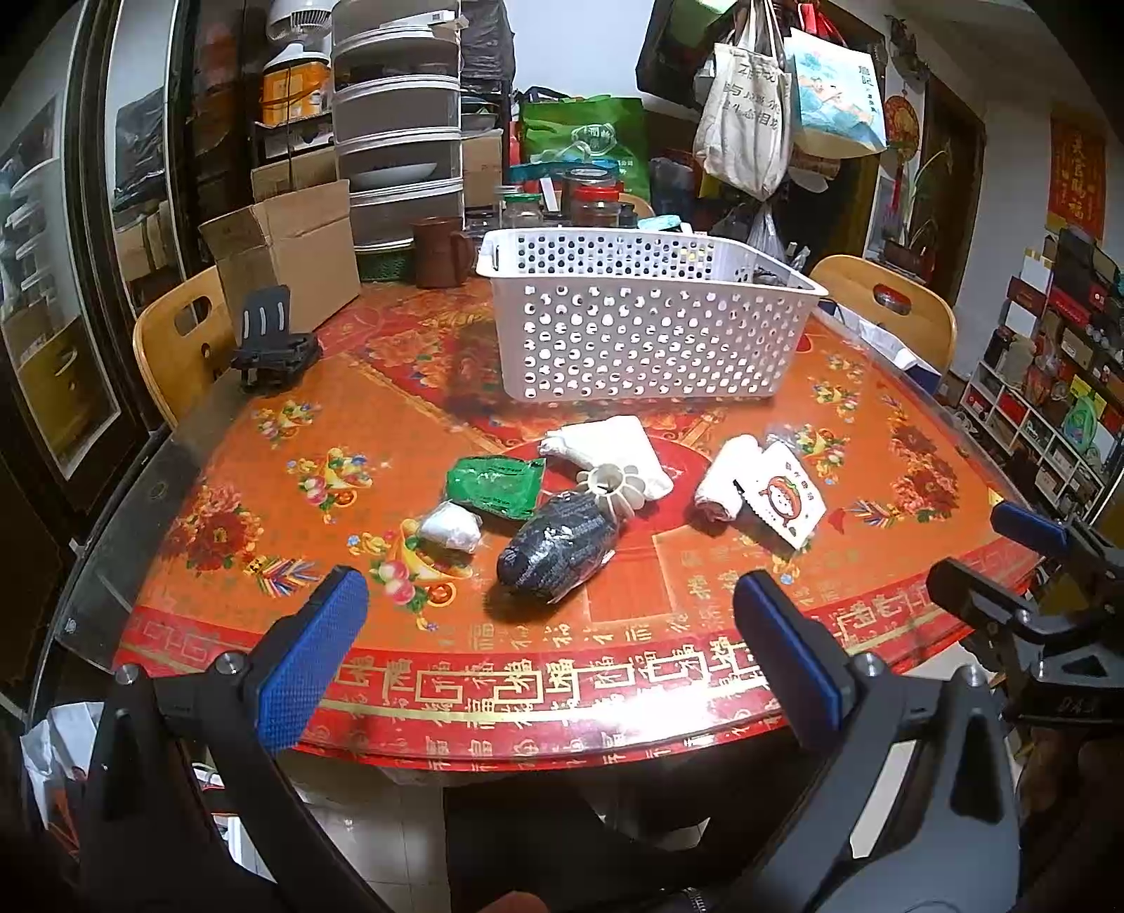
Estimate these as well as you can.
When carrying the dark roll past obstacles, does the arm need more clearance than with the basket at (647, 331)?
no
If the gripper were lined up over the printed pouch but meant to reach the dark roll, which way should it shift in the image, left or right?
left
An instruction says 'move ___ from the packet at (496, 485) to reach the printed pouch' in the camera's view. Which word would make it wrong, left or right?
left
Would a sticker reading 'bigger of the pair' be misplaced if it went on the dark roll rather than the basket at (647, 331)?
yes
